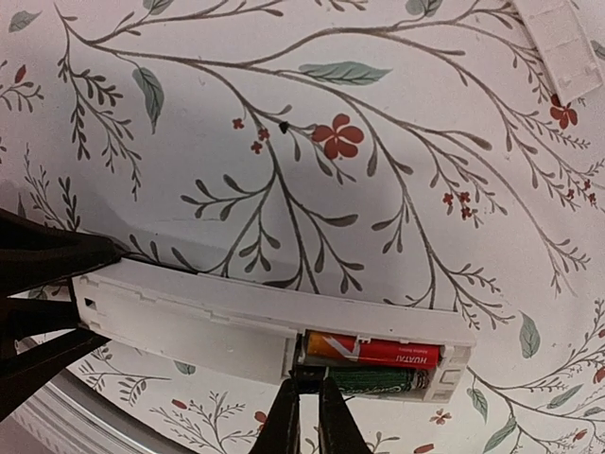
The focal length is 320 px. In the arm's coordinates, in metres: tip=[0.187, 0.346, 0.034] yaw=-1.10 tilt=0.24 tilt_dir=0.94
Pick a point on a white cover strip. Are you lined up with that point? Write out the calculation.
White cover strip: pixel (561, 48)
Going straight down, the gripper lands at: (309, 386)
Gap right in the picture ≈ 0.097 m
Gap up in the picture ≈ 0.115 m
Picture right, in the arm's axes = (cos(yaw), sin(yaw)) = (cos(-1.10), sin(-1.10)) = (0.454, -0.891)
Picture up, in the arm's axes = (-sin(yaw), cos(yaw)) = (0.891, 0.454)
Move = gap right × picture right + gap up × picture up = 0.097 × (0.454, -0.891) + 0.115 × (0.891, 0.454) = (0.147, -0.034) m
New position = tip + move = (0.187, 0.346) + (0.147, -0.034) = (0.334, 0.312) m
Length of the move = √(0.147² + (-0.034)²) = 0.151 m
Lined up (within 0.02 m)? 0.151 ≥ 0.02, so no
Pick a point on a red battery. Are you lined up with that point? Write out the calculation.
Red battery: pixel (377, 349)
Going straight down, the gripper lands at: (309, 386)
Gap right in the picture ≈ 0.022 m
Gap up in the picture ≈ 0.012 m
Picture right, in the arm's axes = (cos(yaw), sin(yaw)) = (cos(-1.10), sin(-1.10)) = (0.454, -0.891)
Picture up, in the arm's axes = (-sin(yaw), cos(yaw)) = (0.891, 0.454)
Move = gap right × picture right + gap up × picture up = 0.022 × (0.454, -0.891) + 0.012 × (0.891, 0.454) = (0.021, -0.014) m
New position = tip + move = (0.187, 0.346) + (0.021, -0.014) = (0.208, 0.332) m
Length of the move = √(0.021² + (-0.014)²) = 0.025 m
Lined up (within 0.02 m)? 0.025 ≥ 0.02, so no
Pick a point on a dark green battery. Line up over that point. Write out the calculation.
Dark green battery: pixel (397, 381)
Going straight down, the gripper lands at: (309, 386)
Gap right in the picture ≈ 0.029 m
Gap up in the picture ≈ -0.002 m
Picture right, in the arm's axes = (cos(yaw), sin(yaw)) = (cos(-1.10), sin(-1.10)) = (0.454, -0.891)
Picture up, in the arm's axes = (-sin(yaw), cos(yaw)) = (0.891, 0.454)
Move = gap right × picture right + gap up × picture up = 0.029 × (0.454, -0.891) + (-0.002) × (0.891, 0.454) = (0.011, -0.027) m
New position = tip + move = (0.187, 0.346) + (0.011, -0.027) = (0.198, 0.319) m
Length of the move = √(0.011² + (-0.027)²) = 0.029 m
Lined up already (within 0.02 m)? 0.029 ≥ 0.02, so no
